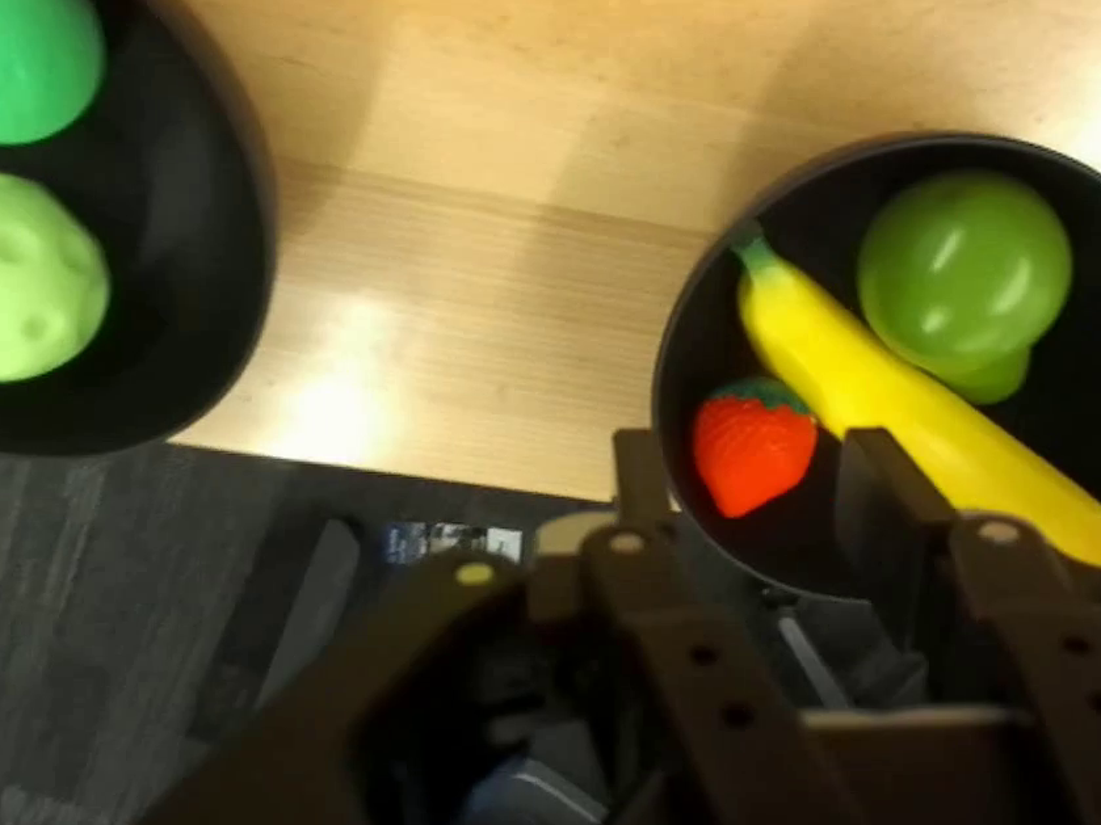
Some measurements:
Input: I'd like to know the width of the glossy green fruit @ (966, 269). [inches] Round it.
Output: 3 in
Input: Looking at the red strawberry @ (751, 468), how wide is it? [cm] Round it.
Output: 5 cm
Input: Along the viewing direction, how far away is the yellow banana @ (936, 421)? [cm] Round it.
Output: 32 cm
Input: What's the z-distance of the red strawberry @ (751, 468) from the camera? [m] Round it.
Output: 0.34 m
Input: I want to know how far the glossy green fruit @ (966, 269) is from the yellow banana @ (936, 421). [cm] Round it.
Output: 5 cm
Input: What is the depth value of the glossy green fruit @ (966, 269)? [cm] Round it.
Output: 30 cm
